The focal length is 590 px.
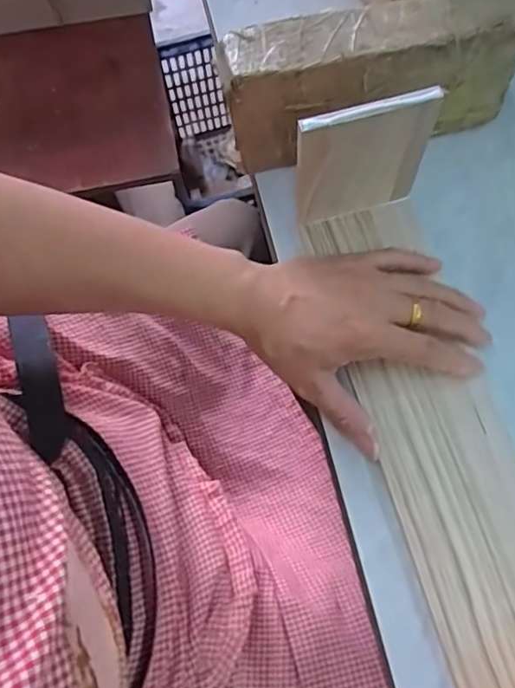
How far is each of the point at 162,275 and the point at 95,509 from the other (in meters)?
0.146

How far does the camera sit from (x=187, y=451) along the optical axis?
20.86 inches

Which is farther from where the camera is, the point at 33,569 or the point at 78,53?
the point at 78,53

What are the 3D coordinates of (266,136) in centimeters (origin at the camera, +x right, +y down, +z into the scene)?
(0.6, -15.3, 42.4)

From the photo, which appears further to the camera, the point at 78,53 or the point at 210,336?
the point at 78,53

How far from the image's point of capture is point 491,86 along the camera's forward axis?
0.420m

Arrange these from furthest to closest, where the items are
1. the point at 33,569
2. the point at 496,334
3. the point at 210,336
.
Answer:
the point at 210,336, the point at 496,334, the point at 33,569

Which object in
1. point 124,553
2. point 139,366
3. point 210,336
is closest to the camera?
point 124,553

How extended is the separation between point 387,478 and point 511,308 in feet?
0.517

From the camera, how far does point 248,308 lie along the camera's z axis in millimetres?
371

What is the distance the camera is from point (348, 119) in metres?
0.335

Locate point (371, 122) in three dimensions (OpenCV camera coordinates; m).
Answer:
(0.068, -0.131, 0.339)

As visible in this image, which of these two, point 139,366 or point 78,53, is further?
point 78,53

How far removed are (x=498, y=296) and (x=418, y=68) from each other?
0.171m

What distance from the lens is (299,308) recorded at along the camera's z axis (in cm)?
37.6

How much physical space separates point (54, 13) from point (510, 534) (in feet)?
2.819

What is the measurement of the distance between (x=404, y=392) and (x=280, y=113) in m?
0.211

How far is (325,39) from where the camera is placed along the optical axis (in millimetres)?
372

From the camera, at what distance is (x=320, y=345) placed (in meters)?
0.372

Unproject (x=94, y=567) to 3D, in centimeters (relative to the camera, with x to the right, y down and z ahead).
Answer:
(-8.2, 11.3, 30.7)

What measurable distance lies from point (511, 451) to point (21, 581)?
0.304 meters

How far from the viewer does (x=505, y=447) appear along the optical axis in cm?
38.4

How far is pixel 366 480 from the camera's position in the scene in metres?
0.379
